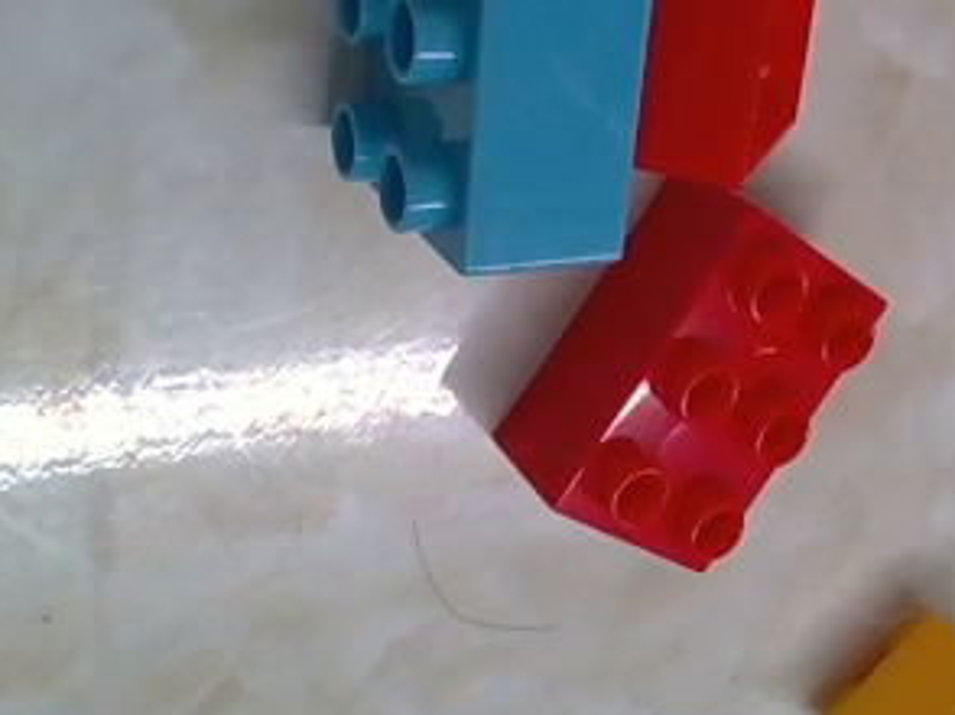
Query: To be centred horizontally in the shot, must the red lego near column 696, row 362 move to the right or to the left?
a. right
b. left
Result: b
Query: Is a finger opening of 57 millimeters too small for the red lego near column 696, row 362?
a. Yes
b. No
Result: b
